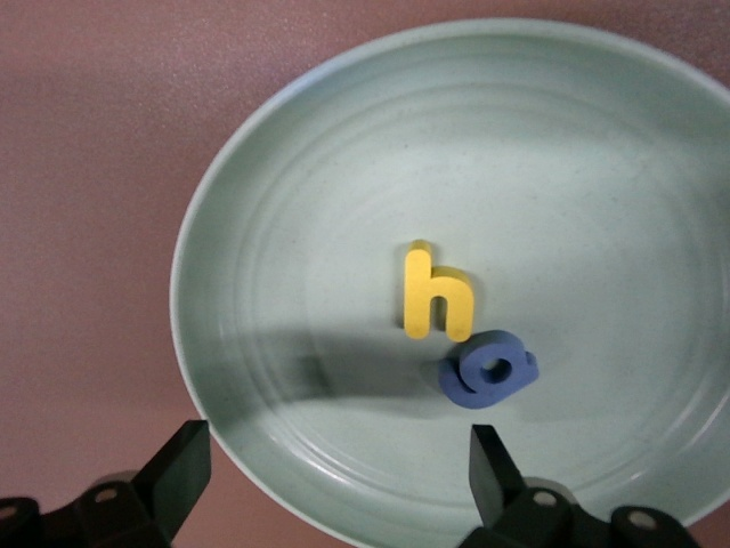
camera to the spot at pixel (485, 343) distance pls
about 6.1 in
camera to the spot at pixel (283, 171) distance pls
about 5.6 in
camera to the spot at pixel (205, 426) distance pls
about 5.8 in
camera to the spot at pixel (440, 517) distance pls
about 7.6 in
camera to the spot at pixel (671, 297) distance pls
about 5.6 in
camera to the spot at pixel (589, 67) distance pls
about 4.3 in
